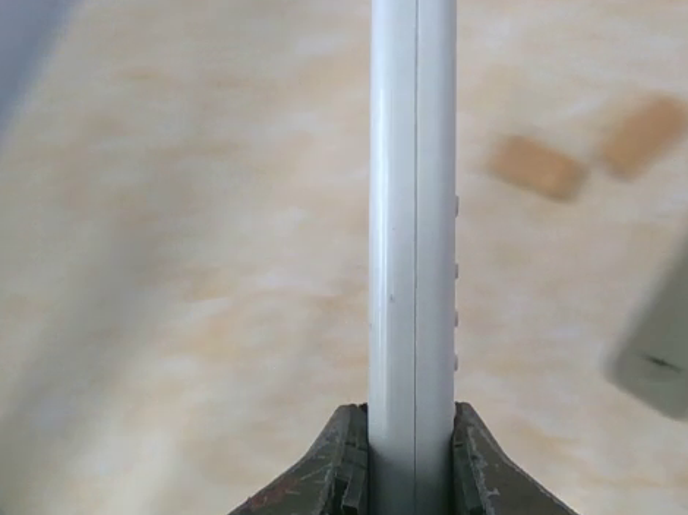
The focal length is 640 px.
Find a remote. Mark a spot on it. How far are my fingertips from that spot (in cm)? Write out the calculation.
Where the fingertips would meet: pixel (410, 415), depth ≈ 14.9 cm
Remote: pixel (413, 192), depth ≈ 11.7 cm
Ahead = object depth - fingertip depth = 11.7 - 14.9 = -3.2 cm
Right of the fingertips ≈ 0.1 cm
Down from the fingertips ≈ -4.5 cm
Straight-line distance = √(ahead² + right² + down²) = √((-3.2)² + 0.1² + (-4.5)²) = 5.5 cm
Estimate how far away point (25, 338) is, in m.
0.531
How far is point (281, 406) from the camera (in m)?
0.419
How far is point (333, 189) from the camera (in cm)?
44.4
